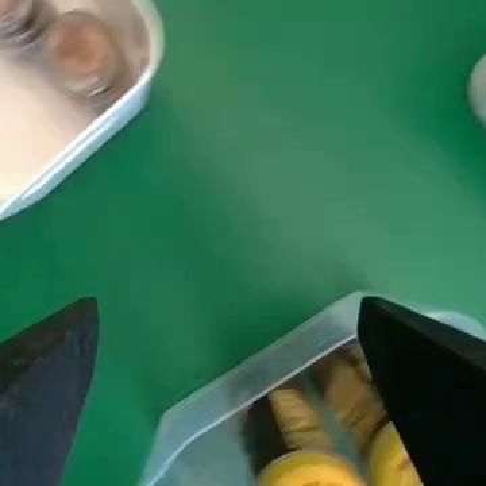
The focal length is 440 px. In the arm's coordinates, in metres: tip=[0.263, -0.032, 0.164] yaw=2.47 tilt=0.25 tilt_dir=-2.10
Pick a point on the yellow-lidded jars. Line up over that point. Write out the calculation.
Yellow-lidded jars: pixel (323, 431)
Spot straight below the gripper: (220, 243)
Offset right in the picture ≈ 0.045 m
Offset up in the picture ≈ -0.074 m
Picture right, in the arm's axes = (cos(yaw), sin(yaw)) = (cos(2.47), sin(2.47)) = (-0.783, 0.622)
Picture up, in the arm's axes = (-sin(yaw), cos(yaw)) = (-0.622, -0.783)
Move = offset right * picture right + offset up * picture up = 0.045 * (-0.783, 0.622) + (-0.074) * (-0.622, -0.783) = (0.011, 0.086) m
Goal = tip + move = (0.263, -0.032) + (0.011, 0.086) = (0.274, 0.054) m
Length of the move = sqrt(0.011^2 + 0.086^2) = 0.087 m
Lined up already (within 0.02 m)? 0.087 >= 0.02, so no
